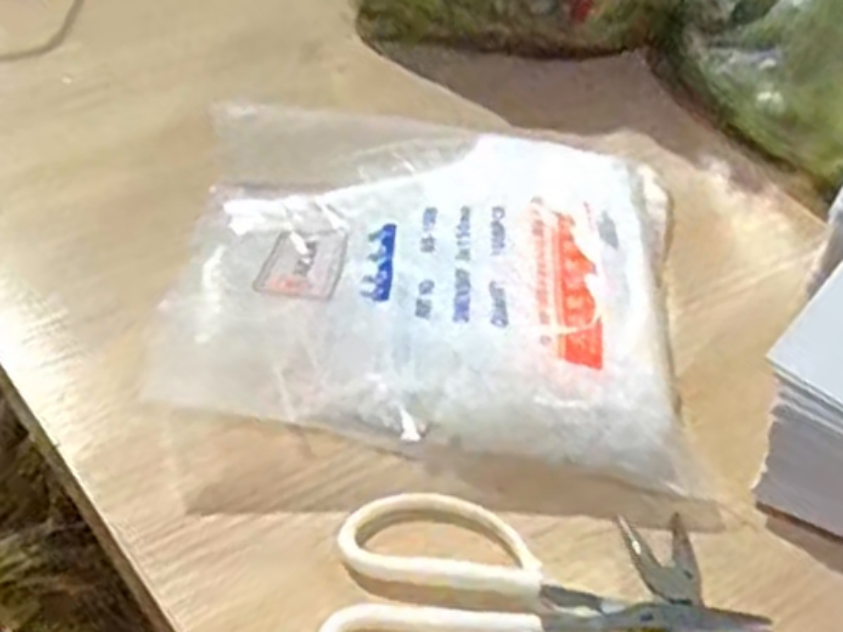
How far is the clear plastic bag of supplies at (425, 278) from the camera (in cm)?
48.3
